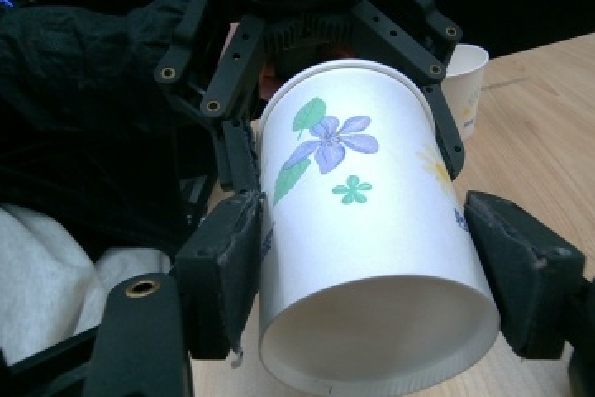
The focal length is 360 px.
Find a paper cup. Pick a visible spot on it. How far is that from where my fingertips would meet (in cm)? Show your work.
Where the fingertips would meet: at (361, 219), depth ≈ 11.2 cm
Paper cup: at (380, 316), depth ≈ 7.2 cm
Forward = object depth - fingertip depth = 7.2 - 11.2 = -4.0 cm
Right of the fingertips ≈ 0.1 cm
Down from the fingertips ≈ 1.7 cm
Distance = √(forward² + right² + down²) = √((-4.0)² + 0.1² + 1.7²) = 4.3 cm
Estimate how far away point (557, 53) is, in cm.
46.6
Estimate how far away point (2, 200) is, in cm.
27.2
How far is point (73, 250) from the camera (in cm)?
26.6
